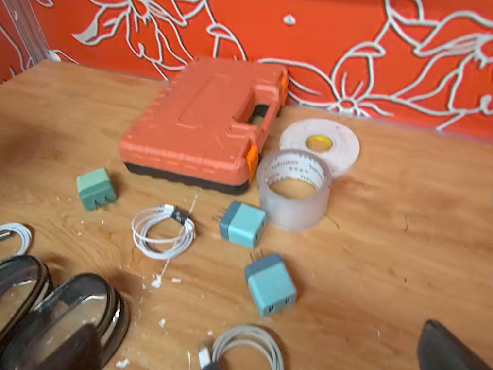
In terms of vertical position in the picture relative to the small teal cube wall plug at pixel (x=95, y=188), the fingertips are further down.
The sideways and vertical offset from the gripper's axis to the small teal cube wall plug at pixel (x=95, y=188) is 22 cm left and 14 cm down.
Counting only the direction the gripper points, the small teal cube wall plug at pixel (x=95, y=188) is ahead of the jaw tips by 30 cm.
